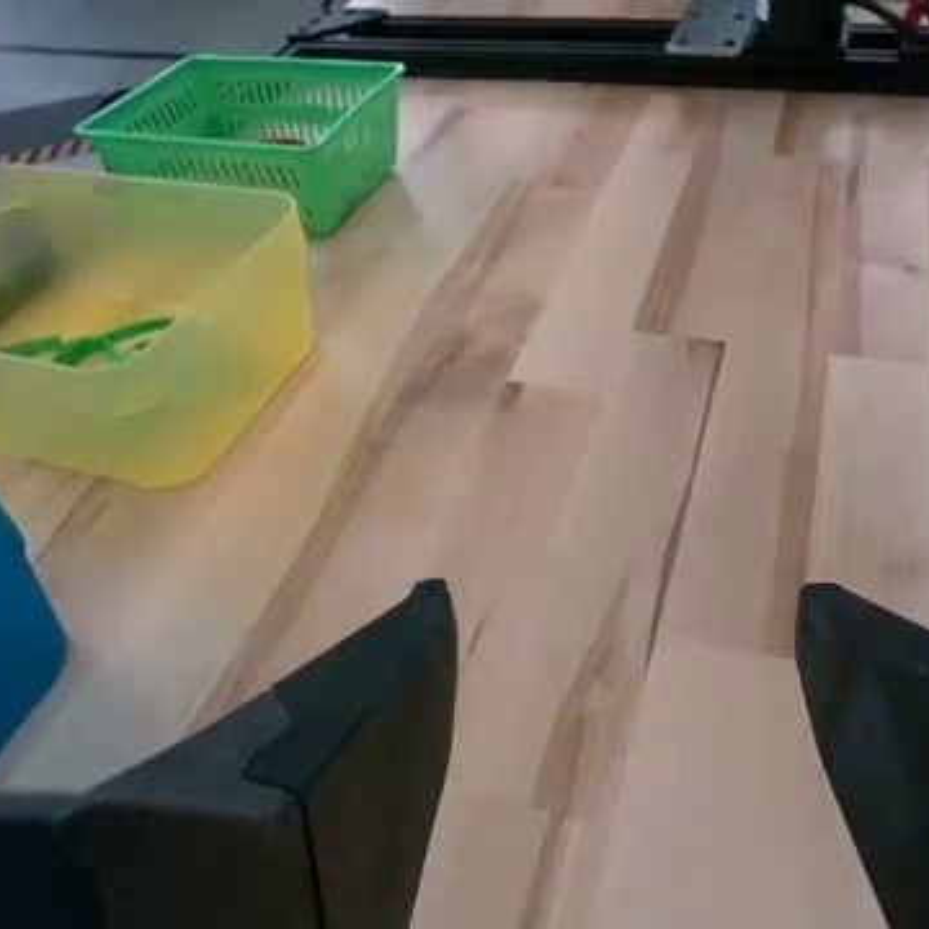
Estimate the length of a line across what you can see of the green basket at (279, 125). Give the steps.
Actual size ≈ 16.7 cm
Edge pixels: (80, 134), (395, 152)
Size in the image = √((395 − 80)² + (152 − 134)²) = 316 px
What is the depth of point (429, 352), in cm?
37.8
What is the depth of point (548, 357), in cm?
37.0
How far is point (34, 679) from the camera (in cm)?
26.0
